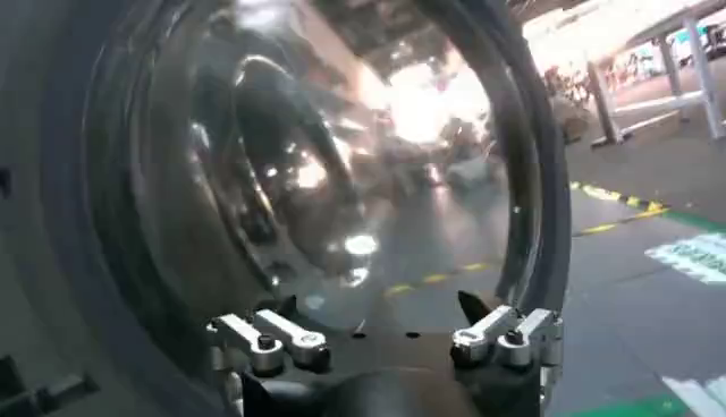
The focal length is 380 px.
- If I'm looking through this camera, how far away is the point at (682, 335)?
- 69.6 cm
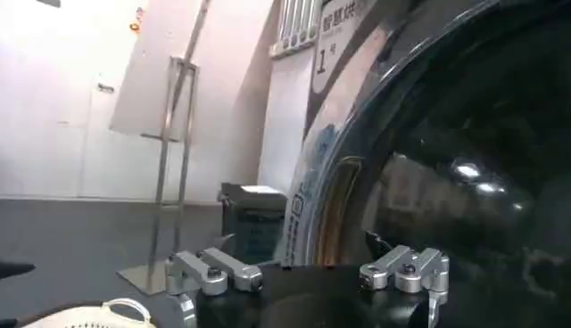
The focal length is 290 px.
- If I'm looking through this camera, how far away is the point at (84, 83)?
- 280.4 cm
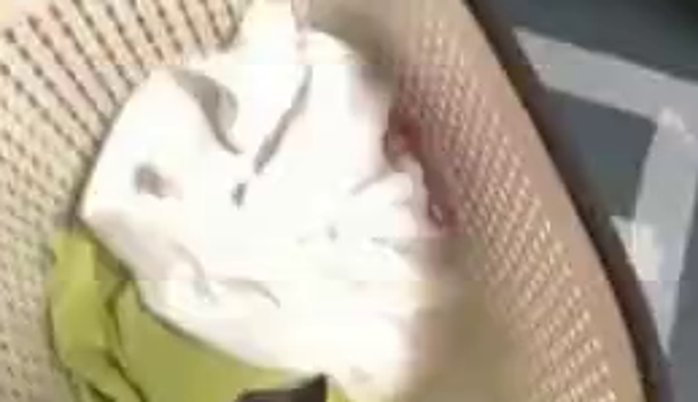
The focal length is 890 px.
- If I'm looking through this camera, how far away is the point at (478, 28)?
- 42.8 cm
